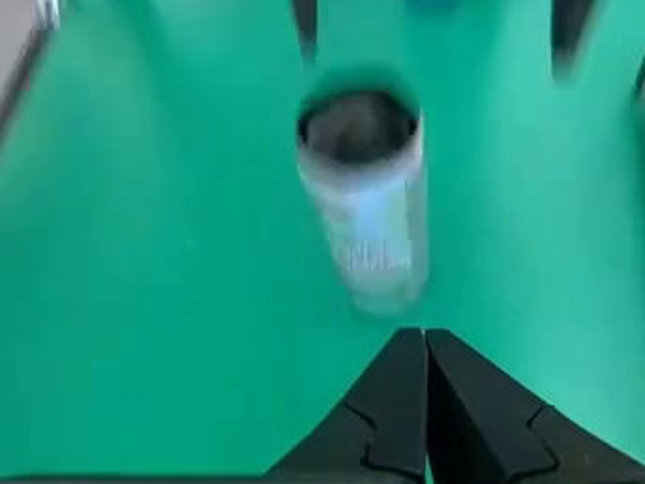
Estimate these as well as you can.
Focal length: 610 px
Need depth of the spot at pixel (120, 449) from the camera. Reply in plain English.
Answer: 37.9 centimeters or so.
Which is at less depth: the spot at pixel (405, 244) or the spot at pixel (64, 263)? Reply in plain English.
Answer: I'd say the spot at pixel (405, 244).
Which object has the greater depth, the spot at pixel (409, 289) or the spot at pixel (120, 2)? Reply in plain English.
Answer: The spot at pixel (120, 2) is farther.
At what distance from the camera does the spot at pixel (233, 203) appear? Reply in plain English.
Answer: I'd say 44.9 centimeters.
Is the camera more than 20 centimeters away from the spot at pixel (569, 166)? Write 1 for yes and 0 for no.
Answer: 1
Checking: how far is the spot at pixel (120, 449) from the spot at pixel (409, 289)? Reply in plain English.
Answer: Somewhere around 20.2 centimeters.
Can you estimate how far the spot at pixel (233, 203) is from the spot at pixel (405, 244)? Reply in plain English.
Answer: It's about 16.5 centimeters.
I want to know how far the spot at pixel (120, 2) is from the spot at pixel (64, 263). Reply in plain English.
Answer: Close to 26.2 centimeters.
